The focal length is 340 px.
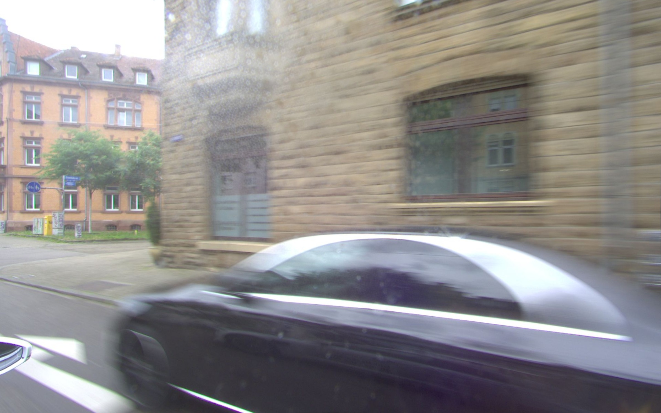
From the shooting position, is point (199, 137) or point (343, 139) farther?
point (199, 137)

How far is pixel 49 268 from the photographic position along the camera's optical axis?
975cm

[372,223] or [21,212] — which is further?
[21,212]

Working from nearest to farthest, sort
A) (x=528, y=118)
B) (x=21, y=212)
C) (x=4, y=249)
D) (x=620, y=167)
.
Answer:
(x=620, y=167) → (x=528, y=118) → (x=4, y=249) → (x=21, y=212)

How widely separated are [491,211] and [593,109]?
191 centimetres

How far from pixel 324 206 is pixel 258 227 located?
2121mm

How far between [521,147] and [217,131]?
26.3 feet

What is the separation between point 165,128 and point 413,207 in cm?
730

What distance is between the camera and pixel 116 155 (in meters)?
23.2

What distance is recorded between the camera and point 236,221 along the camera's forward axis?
842 centimetres

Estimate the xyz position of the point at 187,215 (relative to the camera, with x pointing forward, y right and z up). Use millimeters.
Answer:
(8979, -3809, -75)

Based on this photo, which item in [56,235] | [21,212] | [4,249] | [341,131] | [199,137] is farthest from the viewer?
[21,212]

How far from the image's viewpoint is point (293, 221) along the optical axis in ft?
23.9

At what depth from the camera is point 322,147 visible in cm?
696

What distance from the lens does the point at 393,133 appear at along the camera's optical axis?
245 inches

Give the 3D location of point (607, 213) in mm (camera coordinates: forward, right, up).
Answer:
(4744, 3879, -3)

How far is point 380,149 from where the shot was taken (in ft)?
20.9

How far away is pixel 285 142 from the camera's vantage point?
7.43 m

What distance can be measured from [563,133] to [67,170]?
1012 inches

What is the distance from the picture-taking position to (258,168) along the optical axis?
630 inches

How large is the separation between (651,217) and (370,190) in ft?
13.1

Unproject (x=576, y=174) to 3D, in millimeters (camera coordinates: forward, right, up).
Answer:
(4894, 3563, 533)

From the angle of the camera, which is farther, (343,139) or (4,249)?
(4,249)
